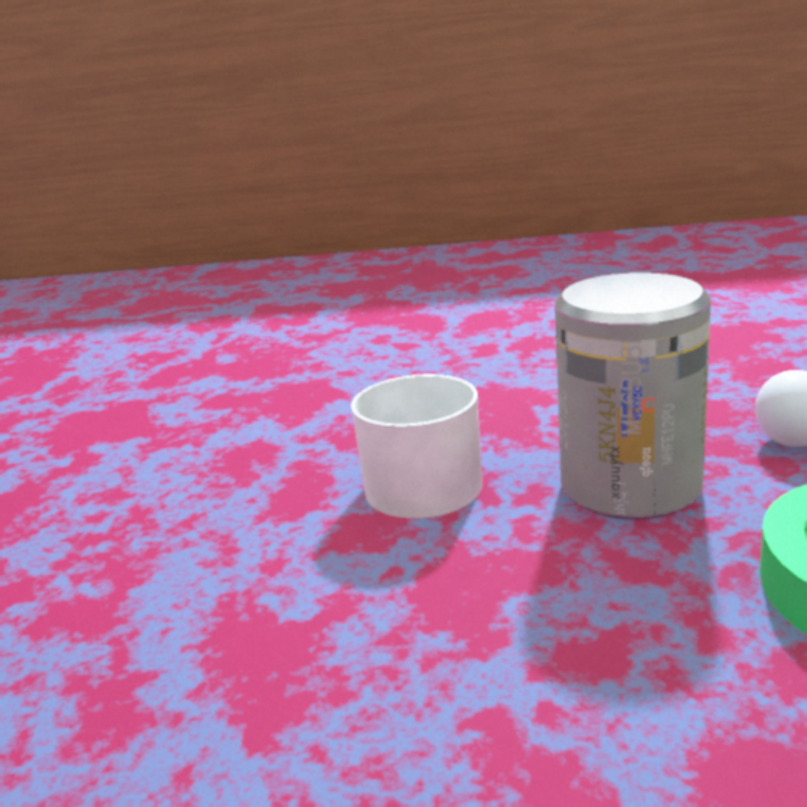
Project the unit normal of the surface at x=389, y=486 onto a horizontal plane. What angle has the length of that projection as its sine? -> 89°
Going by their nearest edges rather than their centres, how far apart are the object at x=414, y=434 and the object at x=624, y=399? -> 43 millimeters
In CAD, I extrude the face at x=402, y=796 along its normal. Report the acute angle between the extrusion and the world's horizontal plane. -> 90°
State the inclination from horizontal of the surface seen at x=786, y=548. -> 0°
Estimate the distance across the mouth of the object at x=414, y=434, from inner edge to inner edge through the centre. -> 65 millimeters
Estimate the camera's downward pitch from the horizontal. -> 23°
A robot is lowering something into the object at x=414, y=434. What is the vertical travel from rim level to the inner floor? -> 48 millimeters
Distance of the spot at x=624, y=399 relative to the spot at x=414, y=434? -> 105 millimeters
